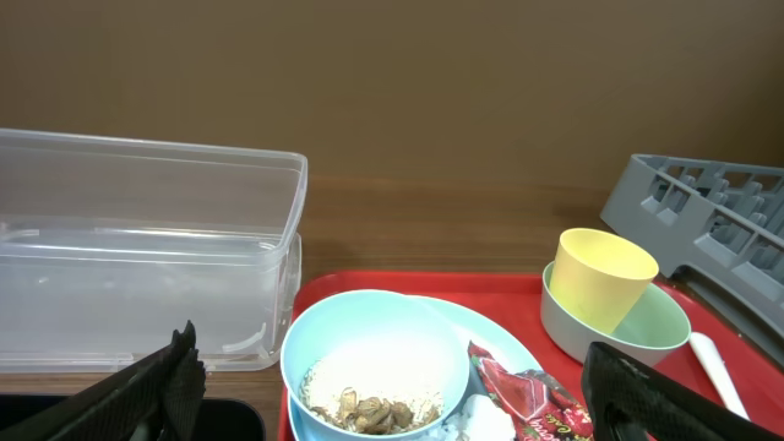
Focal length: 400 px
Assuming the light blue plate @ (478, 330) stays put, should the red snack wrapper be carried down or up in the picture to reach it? up
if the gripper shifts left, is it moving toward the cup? no
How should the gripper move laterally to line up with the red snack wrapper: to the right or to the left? right
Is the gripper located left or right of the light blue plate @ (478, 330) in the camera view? left
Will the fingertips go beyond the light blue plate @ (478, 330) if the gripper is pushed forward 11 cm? no
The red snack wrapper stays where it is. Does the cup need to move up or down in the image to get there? down
